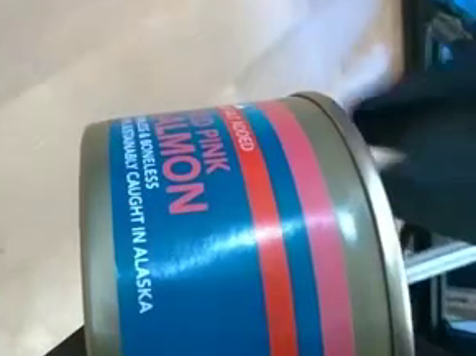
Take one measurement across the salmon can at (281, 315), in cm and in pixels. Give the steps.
True size ≈ 4.5 cm
Endpoints: (85, 338), (410, 300)
Size in the image = √((410 − 85)² + (338 − 300)²) = 327 px
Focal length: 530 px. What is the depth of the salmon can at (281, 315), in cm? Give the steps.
Depth = focal length × true size / size in the image = 530 × 4.5 / 327 = 7.3 cm
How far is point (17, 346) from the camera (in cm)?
17.8
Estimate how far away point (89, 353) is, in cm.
7.2
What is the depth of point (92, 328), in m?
0.072
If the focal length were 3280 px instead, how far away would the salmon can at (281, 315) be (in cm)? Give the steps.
Depth = focal length × true size / size in the image = 3280 × 4.5 / 327 = 45.1 cm
